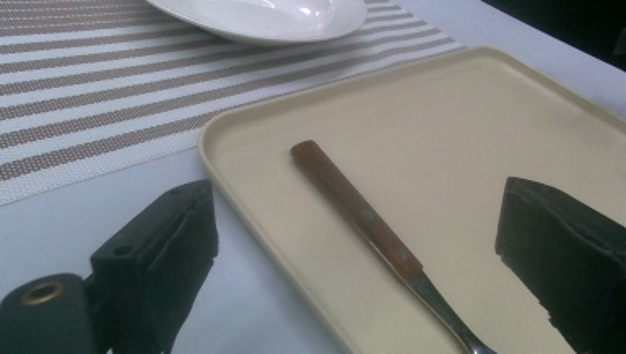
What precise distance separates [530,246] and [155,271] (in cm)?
8.0

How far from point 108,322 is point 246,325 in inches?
3.63

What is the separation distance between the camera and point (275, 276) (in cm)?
16.7

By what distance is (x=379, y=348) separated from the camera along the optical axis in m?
0.149

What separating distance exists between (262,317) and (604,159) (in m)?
0.321

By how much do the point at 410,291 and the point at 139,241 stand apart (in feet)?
0.462

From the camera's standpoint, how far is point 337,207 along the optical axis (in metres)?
0.198

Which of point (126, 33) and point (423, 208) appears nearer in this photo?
point (423, 208)

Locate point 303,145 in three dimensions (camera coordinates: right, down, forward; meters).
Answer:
(-0.006, -0.019, 0.212)

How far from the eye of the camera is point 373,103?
281 millimetres

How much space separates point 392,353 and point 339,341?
26 millimetres

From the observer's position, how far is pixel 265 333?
0.148 meters

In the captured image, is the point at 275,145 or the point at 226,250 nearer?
the point at 226,250

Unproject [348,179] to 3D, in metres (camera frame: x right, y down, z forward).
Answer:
(0.022, 0.001, 0.217)

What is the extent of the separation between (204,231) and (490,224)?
189 millimetres

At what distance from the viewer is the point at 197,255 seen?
85mm

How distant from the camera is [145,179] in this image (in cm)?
18.8

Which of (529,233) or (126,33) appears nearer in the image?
(529,233)

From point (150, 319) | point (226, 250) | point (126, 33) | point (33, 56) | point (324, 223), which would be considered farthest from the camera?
point (126, 33)

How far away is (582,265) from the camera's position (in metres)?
0.064

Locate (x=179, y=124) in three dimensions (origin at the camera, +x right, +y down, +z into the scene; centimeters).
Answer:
(-8.3, -3.3, 22.2)

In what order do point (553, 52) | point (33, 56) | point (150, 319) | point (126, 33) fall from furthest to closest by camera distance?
1. point (553, 52)
2. point (126, 33)
3. point (33, 56)
4. point (150, 319)

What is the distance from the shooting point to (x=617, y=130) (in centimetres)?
33.9
